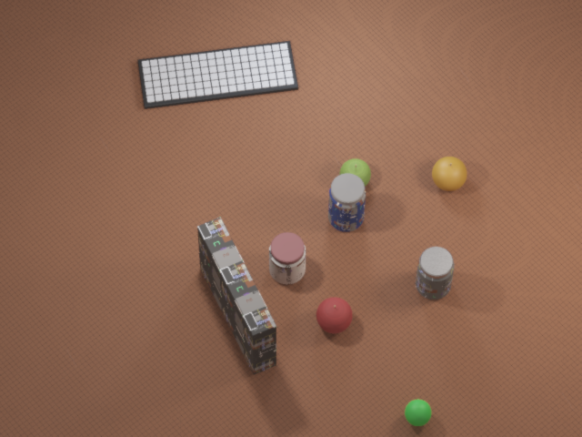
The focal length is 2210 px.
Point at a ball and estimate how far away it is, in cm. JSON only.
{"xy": [417, 412], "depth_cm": 465.6}
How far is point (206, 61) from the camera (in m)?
5.11
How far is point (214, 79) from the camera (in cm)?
509.1
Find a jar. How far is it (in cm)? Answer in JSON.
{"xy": [287, 258], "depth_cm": 477.0}
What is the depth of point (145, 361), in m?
4.77
